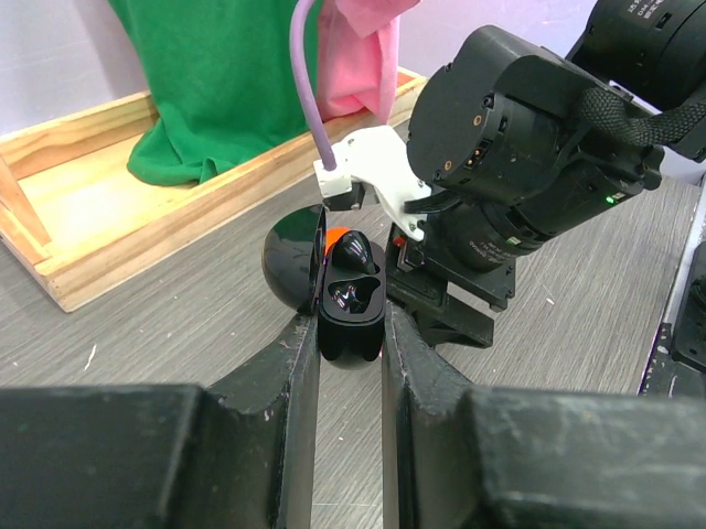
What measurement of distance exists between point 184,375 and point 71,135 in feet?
1.166

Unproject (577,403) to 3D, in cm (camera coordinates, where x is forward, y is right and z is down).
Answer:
(3.4, 1.8, 1.1)

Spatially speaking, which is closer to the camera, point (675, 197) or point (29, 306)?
point (29, 306)

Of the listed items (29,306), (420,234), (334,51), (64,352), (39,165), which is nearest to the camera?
(420,234)

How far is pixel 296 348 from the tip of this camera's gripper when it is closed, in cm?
5.0

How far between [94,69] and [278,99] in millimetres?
293

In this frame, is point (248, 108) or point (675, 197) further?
point (675, 197)

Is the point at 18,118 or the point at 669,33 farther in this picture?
the point at 18,118

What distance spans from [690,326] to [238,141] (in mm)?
532

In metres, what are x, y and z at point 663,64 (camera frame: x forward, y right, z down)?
(0.182, 0.132, -0.086)

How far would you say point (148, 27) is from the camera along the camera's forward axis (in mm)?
484

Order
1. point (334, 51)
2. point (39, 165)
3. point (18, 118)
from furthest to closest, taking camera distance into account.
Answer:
point (18, 118) → point (39, 165) → point (334, 51)

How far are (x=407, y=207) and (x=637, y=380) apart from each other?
279mm

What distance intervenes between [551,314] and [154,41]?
1.720 feet

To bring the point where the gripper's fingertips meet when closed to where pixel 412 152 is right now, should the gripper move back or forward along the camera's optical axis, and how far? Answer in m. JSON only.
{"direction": "forward", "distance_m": 0.059}

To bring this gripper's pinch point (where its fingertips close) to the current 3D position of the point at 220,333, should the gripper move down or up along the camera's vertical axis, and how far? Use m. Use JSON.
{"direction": "down", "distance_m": 0.041}

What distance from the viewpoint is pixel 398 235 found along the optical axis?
27.8cm

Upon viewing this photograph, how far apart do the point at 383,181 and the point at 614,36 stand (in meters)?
0.131

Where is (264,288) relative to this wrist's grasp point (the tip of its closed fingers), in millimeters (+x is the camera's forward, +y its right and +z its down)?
(264, -83, 4)

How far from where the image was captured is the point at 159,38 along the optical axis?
0.487m

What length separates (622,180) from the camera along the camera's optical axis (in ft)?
0.676

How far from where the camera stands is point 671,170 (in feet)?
2.139

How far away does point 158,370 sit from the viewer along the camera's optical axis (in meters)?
0.345

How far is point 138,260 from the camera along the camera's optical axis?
1.329ft

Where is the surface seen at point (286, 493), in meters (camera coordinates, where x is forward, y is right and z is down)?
(0.048, -0.007, 0.025)

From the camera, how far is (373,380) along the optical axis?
84 millimetres

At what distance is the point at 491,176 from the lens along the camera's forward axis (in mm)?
188
